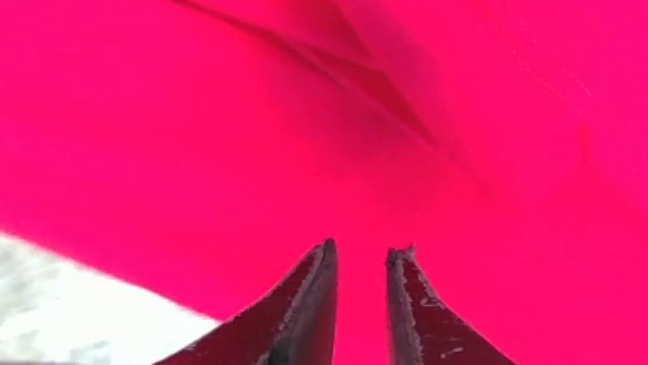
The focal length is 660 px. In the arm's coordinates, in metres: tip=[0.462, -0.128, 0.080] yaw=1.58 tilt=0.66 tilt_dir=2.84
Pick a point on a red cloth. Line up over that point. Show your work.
Red cloth: pixel (190, 29)
Where the gripper would land: (323, 188)
Offset right in the image ≈ -0.038 m
Offset up in the image ≈ 0.049 m
Image right, in the arm's axes = (cos(yaw), sin(yaw)) = (cos(1.58), sin(1.58)) = (-0.009, 1.000)
Image up, in the arm's axes = (-sin(yaw), cos(yaw)) = (-1.000, -0.009)
Move = offset right × image right + offset up × image up = -0.038 × (-0.009, 1.000) + 0.049 × (-1.000, -0.009) = (-0.049, -0.038) m
Target = tip + move = (0.462, -0.128) + (-0.049, -0.038) = (0.413, -0.166) m
Length of the move = √((-0.049)² + (-0.038)²) = 0.062 m
Lined up already (within 0.02 m)? 0.062 ≥ 0.02, so no
